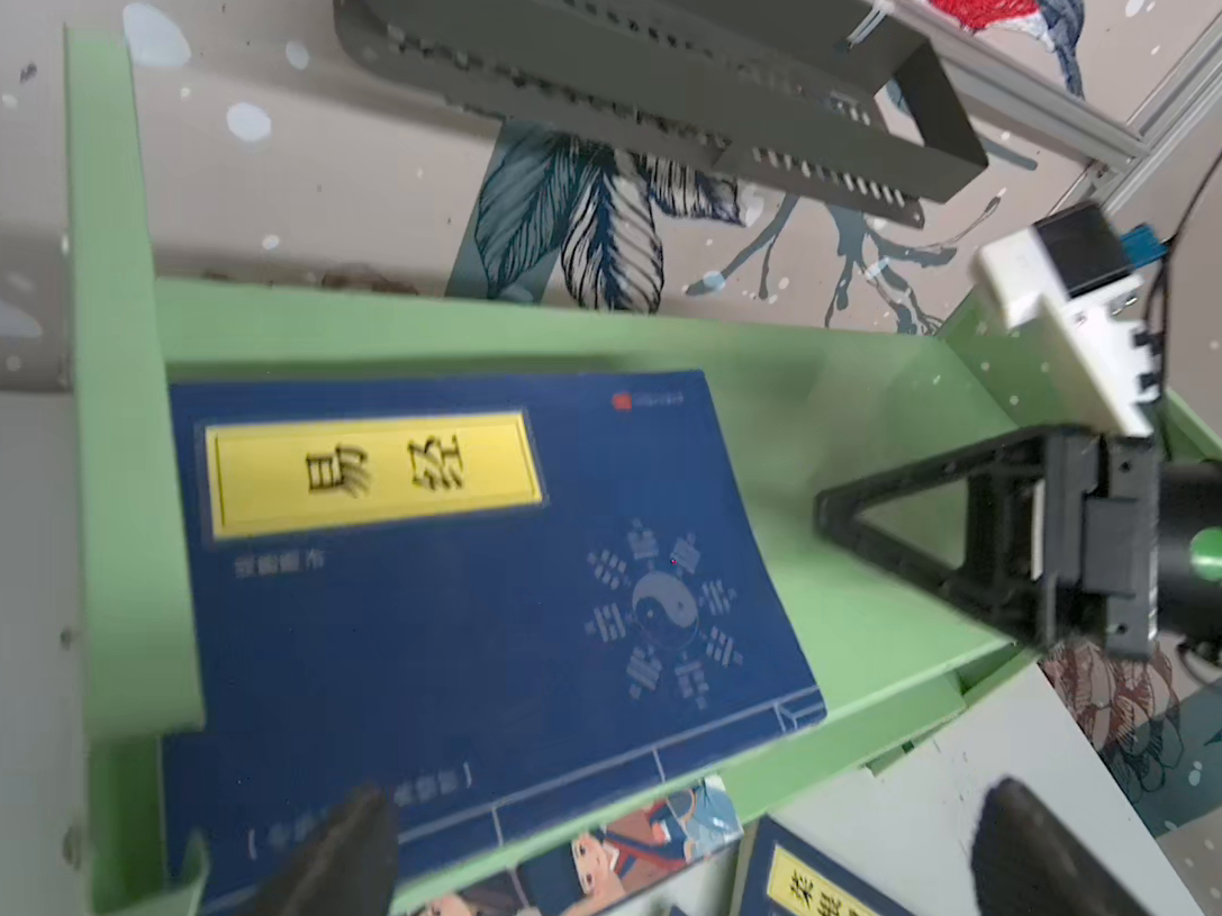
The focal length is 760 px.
For a two-finger grasp, how wide is the yellow label located at (360, 471)? Tell me briefly. -> About 3.0 cm, judging by the image.
Looking at this picture, how long is the yellow label located at (360, 471)? Tell me briefly. -> 9.1 cm or so.
